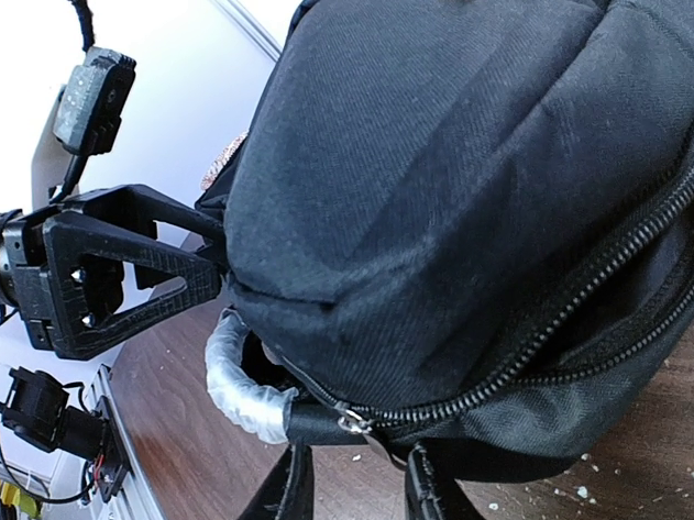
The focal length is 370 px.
Query: Report the point-to-point distance between point (67, 488) and point (84, 487). I need it in millimetres. Number only.
Result: 104
Query: From the camera, how far is point (100, 507)? I need it in millimetres. Number only.
Result: 317
Query: Compute the depth of point (230, 357) in camera coordinates. I need it in millimetres. Number only.
Result: 181
Query: Looking at this photo, what's the depth of point (67, 488)? I need it in millimetres. Number only.
Result: 409
Query: What's the camera's distance to point (312, 418)? I need it in millimetres. Number only.
Result: 132
Query: How far into the scene is point (127, 103), counting from the camera? I need it in millimetres. Number only.
Result: 555
Query: Quick one: point (84, 487) or point (146, 209), which is farther out from the camera?
Result: point (84, 487)
